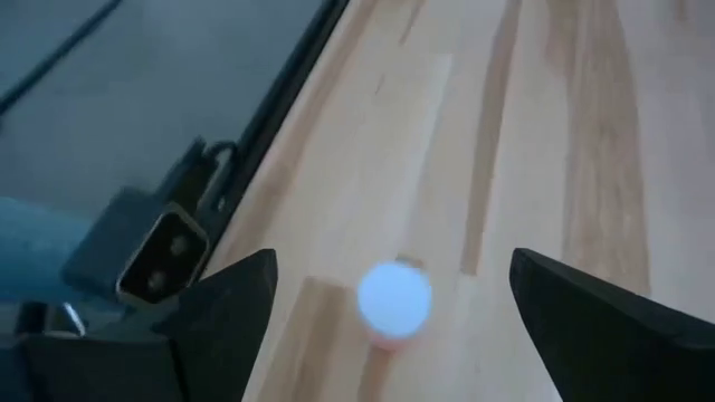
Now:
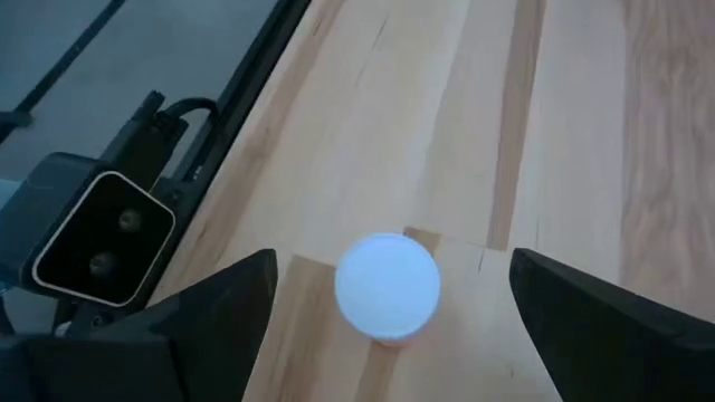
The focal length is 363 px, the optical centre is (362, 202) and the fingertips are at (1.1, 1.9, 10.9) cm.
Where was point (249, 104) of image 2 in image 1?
[265, 146]
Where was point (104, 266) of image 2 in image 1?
[158, 282]
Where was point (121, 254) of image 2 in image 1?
[168, 272]
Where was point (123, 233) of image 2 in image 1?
[172, 257]
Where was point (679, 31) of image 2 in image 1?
[607, 110]
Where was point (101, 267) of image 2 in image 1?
[155, 283]
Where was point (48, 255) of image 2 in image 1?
[127, 274]
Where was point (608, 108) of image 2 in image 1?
[554, 166]
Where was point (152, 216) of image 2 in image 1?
[193, 242]
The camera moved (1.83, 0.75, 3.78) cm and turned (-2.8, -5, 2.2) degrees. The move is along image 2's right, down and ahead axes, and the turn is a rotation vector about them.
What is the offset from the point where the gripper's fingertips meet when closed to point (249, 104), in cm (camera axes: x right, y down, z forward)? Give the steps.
Same point in image 1: (265, 146)
Lens distortion: small
With the camera's turn undone = (265, 146) rotated by (2.8, 5, -2.2) degrees = (295, 132)
Disparity in x = 295 - 249 = 46 px
Pixels from centre = 295 - 362 = -67 px
Depth = (focal length · move right - pixels from centre · move ahead) / disparity = (363 · 1.83 - (-67) · 3.78) / 46 = (664.29 - (-253.26)) / 46 = 917.55 / 46 = 19.9 cm
Right of the camera = (x - centre x) · depth / focal length = (249 - 362) · 19.9 / 363 = -6.2 cm
Down from the camera = (y - centre y) · depth / focal length = (104 - 202) · 19.9 / 363 = -5.4 cm
From the fingertips = (right, down, depth) - fingertips = (-6.2, -5.4, 19.9) - (1.1, 1.9, 10.9) = (-7.3, -7.3, 9.0) cm
Is that point where the fingertips would close? no
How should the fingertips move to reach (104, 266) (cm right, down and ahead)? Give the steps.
Same point in image 1: (158, 282)
Lens distortion: small
With the camera's turn undone = (158, 282) rotated by (2.8, 5, -2.2) degrees = (202, 267)
Disparity in x = 202 - 104 = 98 px
Pixels from centre = 202 - 362 = -160 px
Depth = (focal length · move right - pixels from centre · move ahead) / disparity = (363 · 1.83 - (-160) · 3.78) / 98 = (664.29 - (-604.8)) / 98 = 1269.09 / 98 = 12.9 cm
Right of the camera ≈ -9.3 cm
Down from the camera ≈ 2.3 cm
From the fingertips = (right, down, depth) - fingertips = (-9.3, 2.3, 12.9) - (1.1, 1.9, 10.9) = (-10.4, 0.4, 2.0) cm
Is that point where the fingertips would close? no
